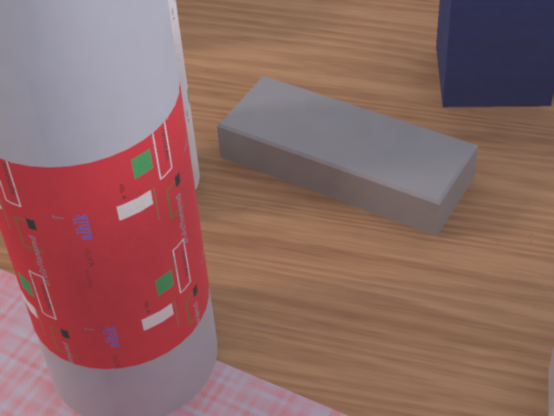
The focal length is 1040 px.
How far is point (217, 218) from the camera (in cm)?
53.1
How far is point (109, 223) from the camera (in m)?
0.360
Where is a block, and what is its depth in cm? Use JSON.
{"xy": [349, 153], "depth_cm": 52.5}
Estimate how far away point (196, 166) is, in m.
0.534
